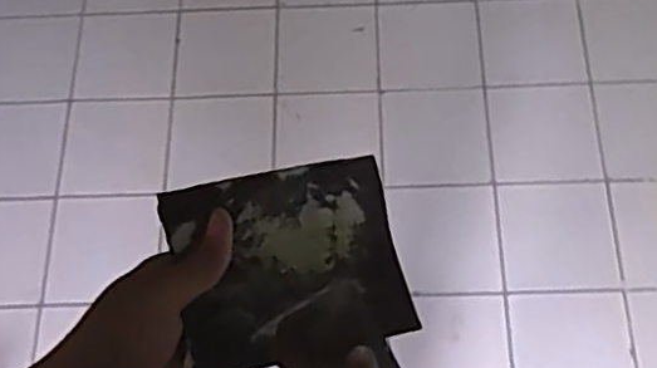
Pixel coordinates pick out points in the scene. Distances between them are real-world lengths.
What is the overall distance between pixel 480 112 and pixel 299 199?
3.989ft

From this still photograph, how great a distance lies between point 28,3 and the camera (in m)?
1.820

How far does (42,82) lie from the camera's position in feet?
5.702

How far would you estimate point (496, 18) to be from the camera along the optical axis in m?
1.730

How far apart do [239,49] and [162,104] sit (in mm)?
202

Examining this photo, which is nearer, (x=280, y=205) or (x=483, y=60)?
(x=280, y=205)

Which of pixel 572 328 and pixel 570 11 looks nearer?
pixel 572 328

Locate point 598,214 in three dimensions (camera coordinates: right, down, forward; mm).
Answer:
(513, 57, 1543)

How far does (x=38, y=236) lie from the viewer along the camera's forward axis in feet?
5.292

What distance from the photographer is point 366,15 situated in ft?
5.743

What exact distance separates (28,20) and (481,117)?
1.022 m

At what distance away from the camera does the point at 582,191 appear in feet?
5.131

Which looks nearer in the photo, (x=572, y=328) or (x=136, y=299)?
(x=136, y=299)

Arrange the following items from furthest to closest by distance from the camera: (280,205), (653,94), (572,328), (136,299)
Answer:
(653,94), (572,328), (280,205), (136,299)

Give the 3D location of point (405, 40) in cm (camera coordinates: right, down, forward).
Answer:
(16.4, -30.7, 172.7)

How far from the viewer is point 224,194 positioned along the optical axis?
19.08 inches

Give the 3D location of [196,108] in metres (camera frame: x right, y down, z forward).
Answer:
(-0.273, -0.156, 1.680)

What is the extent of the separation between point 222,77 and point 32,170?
430 mm

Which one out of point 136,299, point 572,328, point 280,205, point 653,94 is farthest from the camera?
point 653,94

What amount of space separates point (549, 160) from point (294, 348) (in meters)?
1.228

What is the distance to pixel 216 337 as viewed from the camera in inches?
18.10

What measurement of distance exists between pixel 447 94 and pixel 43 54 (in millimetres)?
881

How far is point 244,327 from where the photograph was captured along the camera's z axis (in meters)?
0.467
